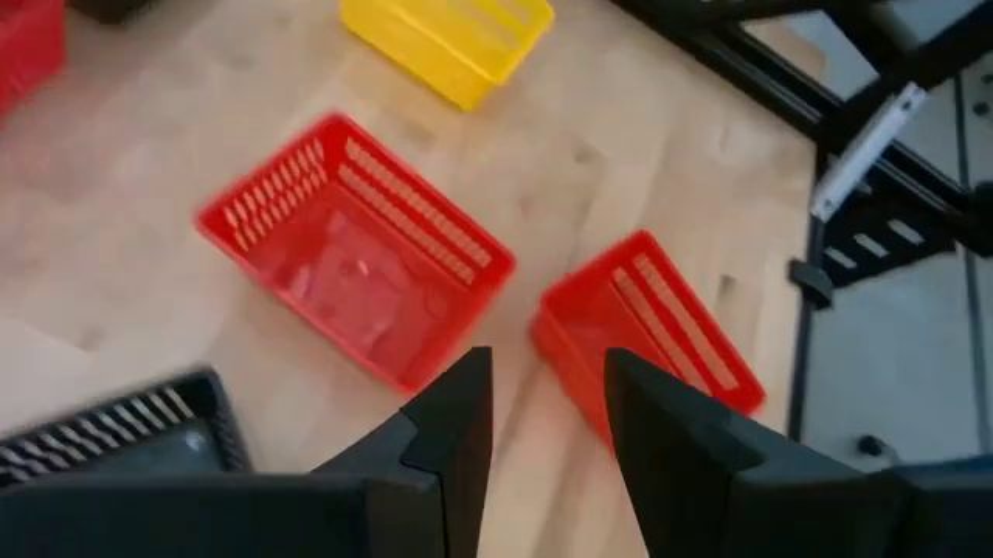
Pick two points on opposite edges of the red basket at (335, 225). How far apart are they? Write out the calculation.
Real size ≈ 11.3 cm
Edges: (301, 314), (415, 175)
Size in the image = sqrt((415 - 301)^2 + (314 - 175)^2) = 180 px
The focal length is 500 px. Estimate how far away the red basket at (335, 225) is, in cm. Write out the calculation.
Distance = focal length * real size / size in the image = 500 * 11.3 / 180 = 31.4 cm
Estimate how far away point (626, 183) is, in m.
0.454
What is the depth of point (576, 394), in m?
0.349
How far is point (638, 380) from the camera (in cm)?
8.5
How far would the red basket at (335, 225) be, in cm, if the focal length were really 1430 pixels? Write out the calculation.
Distance = focal length * real size / size in the image = 1430 * 11.3 / 180 = 89.8 cm
